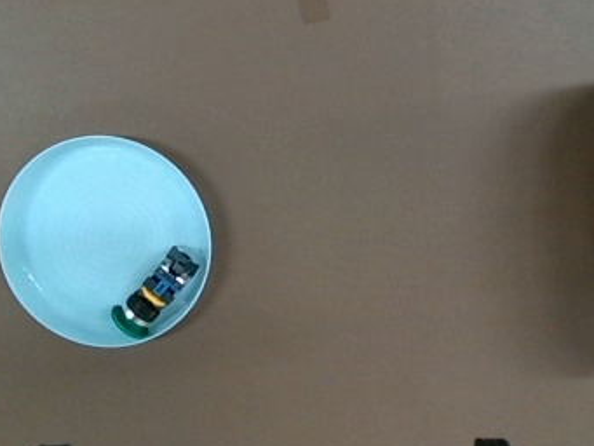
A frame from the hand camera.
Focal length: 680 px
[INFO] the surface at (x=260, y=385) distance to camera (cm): 61.7
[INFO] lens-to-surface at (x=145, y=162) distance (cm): 58.2
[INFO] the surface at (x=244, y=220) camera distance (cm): 59.1
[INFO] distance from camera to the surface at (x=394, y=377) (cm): 60.8
